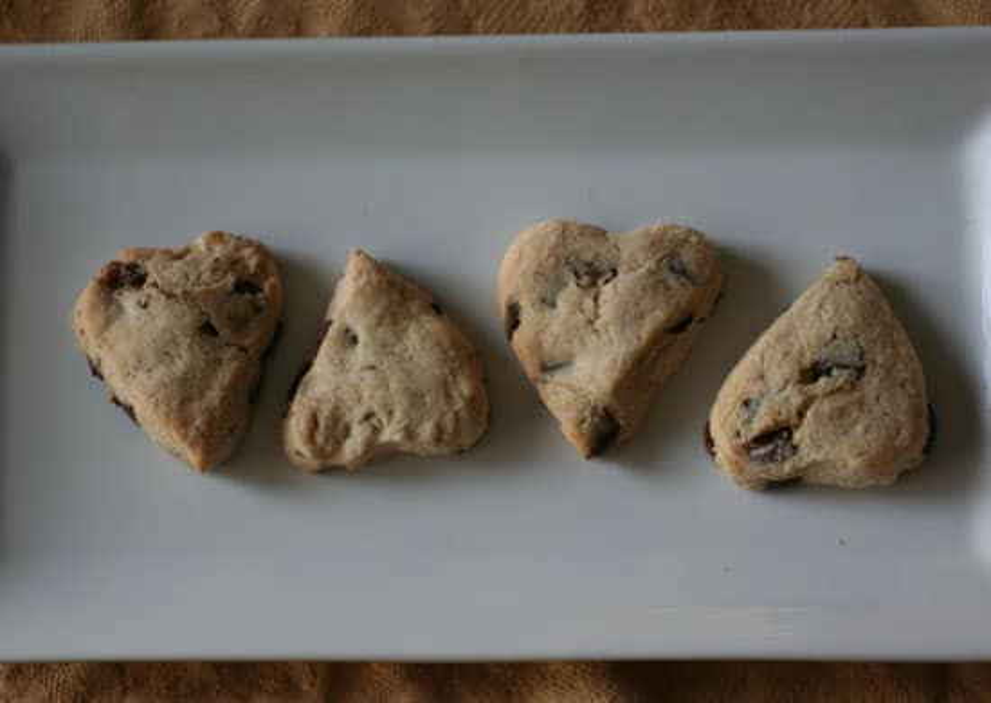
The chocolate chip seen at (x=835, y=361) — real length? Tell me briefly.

The estimate for the length of the chocolate chip seen at (x=835, y=361) is 0.016 meters.

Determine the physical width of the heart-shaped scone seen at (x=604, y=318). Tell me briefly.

To grasp the heart-shaped scone seen at (x=604, y=318), the gripper must open about 0.055 meters.

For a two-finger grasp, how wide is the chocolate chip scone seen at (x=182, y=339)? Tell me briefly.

To grasp the chocolate chip scone seen at (x=182, y=339), the gripper must open about 0.056 meters.

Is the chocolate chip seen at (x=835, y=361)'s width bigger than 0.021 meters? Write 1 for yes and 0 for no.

0

